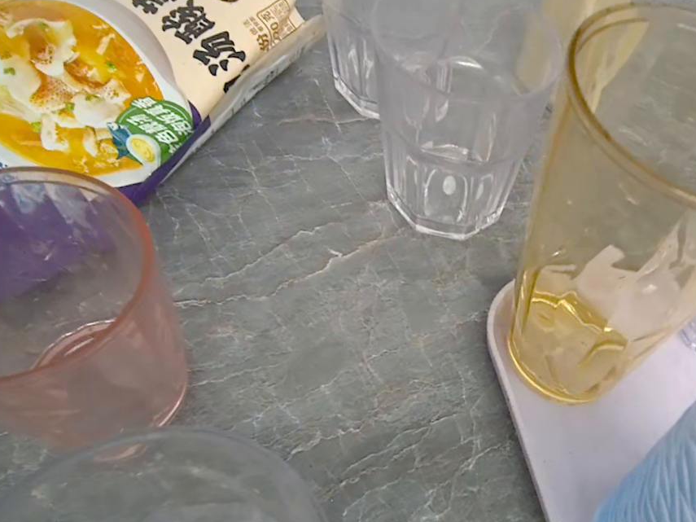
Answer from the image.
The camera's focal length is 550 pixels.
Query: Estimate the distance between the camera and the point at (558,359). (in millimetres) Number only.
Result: 210
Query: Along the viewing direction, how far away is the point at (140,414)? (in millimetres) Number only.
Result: 222
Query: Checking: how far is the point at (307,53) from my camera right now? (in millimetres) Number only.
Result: 386
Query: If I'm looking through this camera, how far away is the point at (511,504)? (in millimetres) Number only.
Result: 215
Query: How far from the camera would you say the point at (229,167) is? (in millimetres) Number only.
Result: 329
